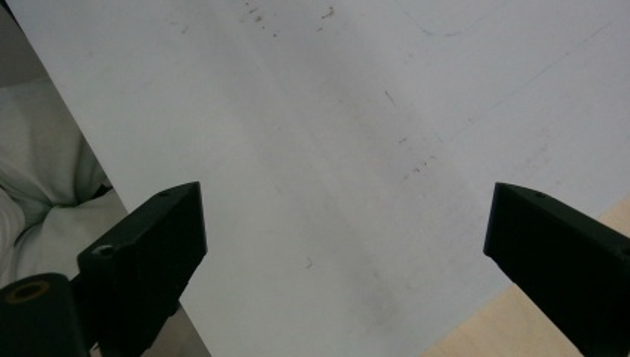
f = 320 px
Tell me the distance from the viewpoint to the spot at 379,211. (in centimetres) Digits only.

26.4

Depth reading at the spot at 280,177? (in centimetres) Digits only.

26.9

What is the depth value of the spot at 168,225? (in centimetres) Digits only.

7.7

